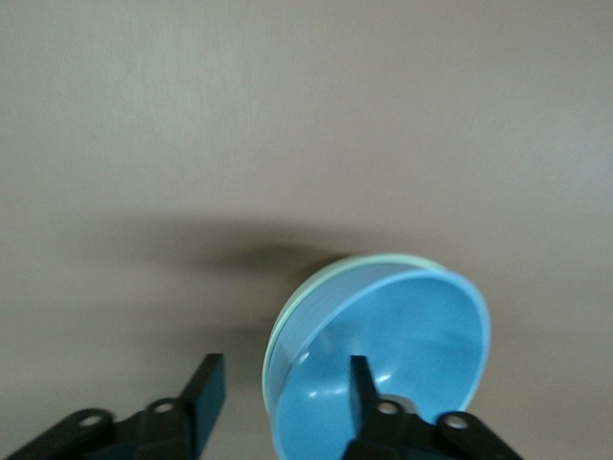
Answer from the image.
- From the wrist cam's point of view, where is the green bowl at (300, 293) relative to the gripper's aim, horizontally and vertically? Use a full sentence.
- The end effector points straight at the green bowl at (300, 293) after shifting 0.2 inches right and 0.9 inches up.
- I'd like the distance from the camera to the green bowl at (300, 293). Use a full sentence.
- The distance between the lens and the green bowl at (300, 293) is 8.5 inches.
